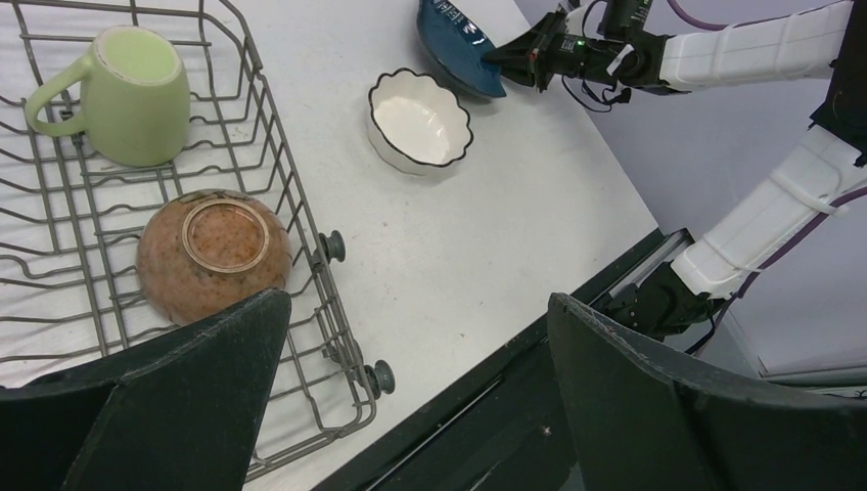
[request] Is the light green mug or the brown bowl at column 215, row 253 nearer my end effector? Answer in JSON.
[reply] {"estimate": "brown bowl"}
